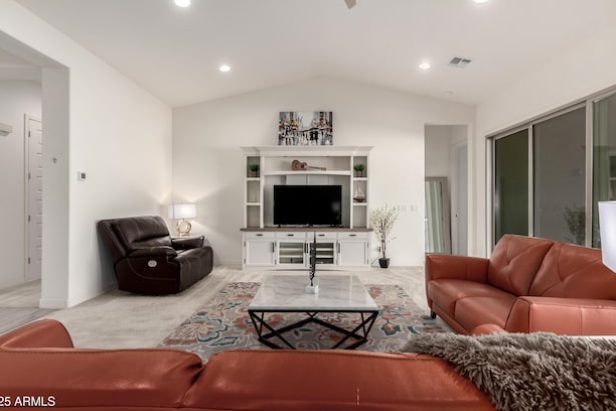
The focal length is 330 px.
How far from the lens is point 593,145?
130 inches

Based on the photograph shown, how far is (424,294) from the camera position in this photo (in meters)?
3.99

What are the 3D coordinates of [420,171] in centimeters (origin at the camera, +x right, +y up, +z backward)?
(199, 60, -580)

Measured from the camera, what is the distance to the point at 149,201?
516 centimetres

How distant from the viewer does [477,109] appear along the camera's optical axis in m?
5.65

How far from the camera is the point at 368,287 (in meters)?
4.33

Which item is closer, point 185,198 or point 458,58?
point 458,58

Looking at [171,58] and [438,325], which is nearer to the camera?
[438,325]

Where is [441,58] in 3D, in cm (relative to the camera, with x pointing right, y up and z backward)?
(175, 192, -428)

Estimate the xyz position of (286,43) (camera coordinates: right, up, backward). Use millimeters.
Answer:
(-287, 2140, -4309)

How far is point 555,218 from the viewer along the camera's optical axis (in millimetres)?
3850

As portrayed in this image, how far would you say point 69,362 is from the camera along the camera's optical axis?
0.63 m

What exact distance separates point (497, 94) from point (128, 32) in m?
5.02

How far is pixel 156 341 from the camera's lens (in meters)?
2.58

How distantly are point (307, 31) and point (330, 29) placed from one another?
0.29 metres

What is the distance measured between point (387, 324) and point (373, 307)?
754 millimetres

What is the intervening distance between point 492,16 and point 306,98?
3.20 meters

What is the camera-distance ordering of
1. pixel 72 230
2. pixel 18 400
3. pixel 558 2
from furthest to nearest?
pixel 72 230
pixel 558 2
pixel 18 400

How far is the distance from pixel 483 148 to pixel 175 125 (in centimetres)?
538

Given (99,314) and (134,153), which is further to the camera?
(134,153)

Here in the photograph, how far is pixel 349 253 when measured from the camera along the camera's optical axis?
5404mm

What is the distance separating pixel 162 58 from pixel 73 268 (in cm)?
274

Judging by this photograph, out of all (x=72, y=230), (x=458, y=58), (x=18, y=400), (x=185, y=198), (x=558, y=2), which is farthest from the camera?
(x=185, y=198)
